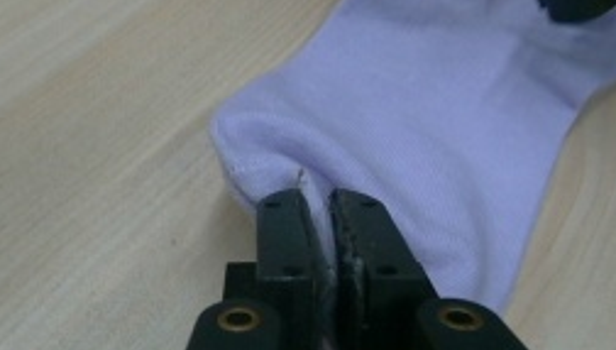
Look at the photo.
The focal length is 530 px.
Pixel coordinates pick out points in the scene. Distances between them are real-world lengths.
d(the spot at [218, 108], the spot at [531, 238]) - 0.094m
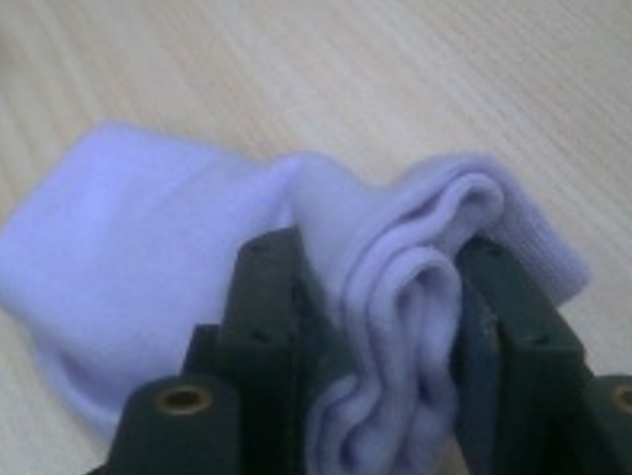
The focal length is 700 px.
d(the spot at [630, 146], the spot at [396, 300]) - 0.074m
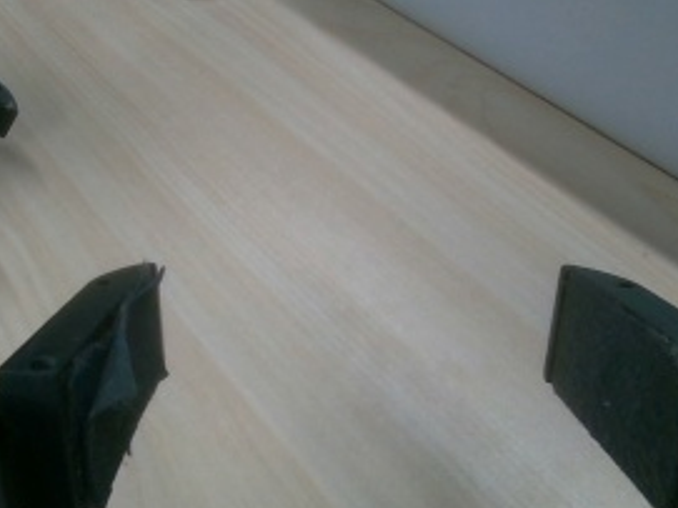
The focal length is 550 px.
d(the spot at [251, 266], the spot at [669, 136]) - 0.145m
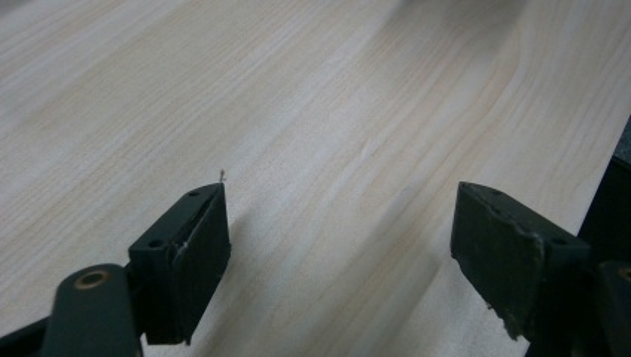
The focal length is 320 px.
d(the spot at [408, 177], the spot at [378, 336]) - 0.057m
